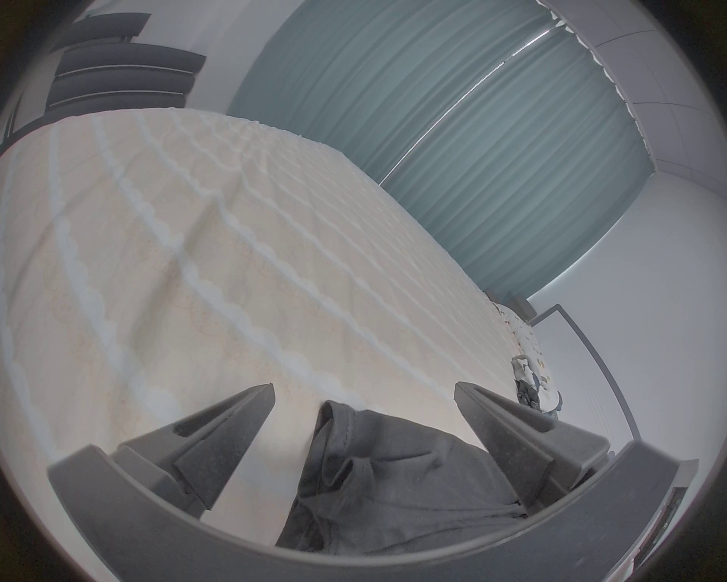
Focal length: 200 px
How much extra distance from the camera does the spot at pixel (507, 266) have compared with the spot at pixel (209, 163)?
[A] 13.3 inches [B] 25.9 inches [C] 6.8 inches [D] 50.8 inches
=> [D] 50.8 inches
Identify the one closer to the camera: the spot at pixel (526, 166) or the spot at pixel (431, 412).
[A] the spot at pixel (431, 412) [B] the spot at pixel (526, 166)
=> [A] the spot at pixel (431, 412)
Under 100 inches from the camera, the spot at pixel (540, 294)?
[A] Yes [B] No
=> [A] Yes
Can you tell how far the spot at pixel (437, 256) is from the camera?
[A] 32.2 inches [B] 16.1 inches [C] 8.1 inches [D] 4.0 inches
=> [A] 32.2 inches
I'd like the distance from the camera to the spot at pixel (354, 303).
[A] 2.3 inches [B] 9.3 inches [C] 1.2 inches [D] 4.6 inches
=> [B] 9.3 inches
